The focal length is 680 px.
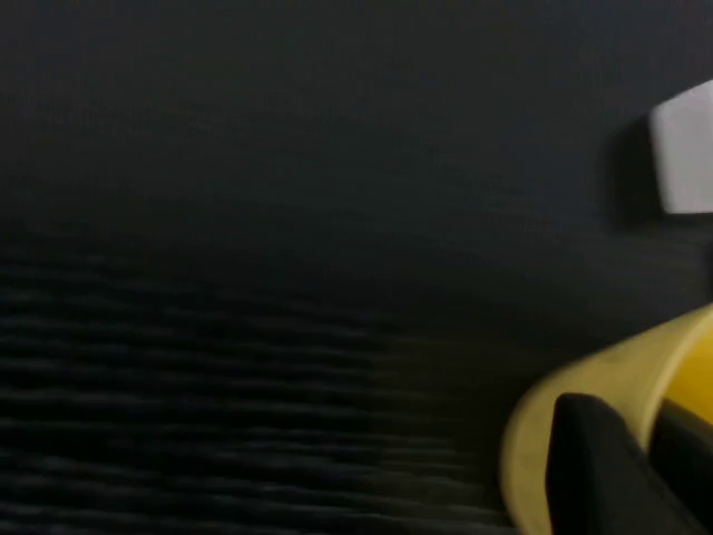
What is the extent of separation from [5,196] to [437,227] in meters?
0.122

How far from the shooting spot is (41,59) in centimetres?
18.9

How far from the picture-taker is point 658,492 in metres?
0.084

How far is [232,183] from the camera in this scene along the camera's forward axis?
19.6cm

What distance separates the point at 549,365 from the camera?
0.206 meters

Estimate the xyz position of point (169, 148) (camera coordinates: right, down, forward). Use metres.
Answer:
(-0.053, -0.036, 0.193)

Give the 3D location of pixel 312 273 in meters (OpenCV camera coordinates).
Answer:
(-0.013, 0.000, 0.194)

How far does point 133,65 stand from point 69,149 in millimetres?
31

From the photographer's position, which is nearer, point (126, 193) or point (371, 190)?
point (126, 193)

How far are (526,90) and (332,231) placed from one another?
0.279 ft

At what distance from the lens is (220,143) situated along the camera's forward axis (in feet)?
0.651

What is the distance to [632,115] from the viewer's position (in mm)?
238

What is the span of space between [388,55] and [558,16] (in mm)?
67

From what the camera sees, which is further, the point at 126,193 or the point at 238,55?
the point at 238,55

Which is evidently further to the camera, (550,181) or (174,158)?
(550,181)

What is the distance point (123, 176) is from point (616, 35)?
17.8cm

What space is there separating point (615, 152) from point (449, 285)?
0.080m

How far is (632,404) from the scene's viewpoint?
11.2 cm

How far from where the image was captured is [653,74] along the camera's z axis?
0.244 m

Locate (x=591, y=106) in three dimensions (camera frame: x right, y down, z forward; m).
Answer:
(0.080, -0.058, 0.234)

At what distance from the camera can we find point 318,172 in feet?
0.680
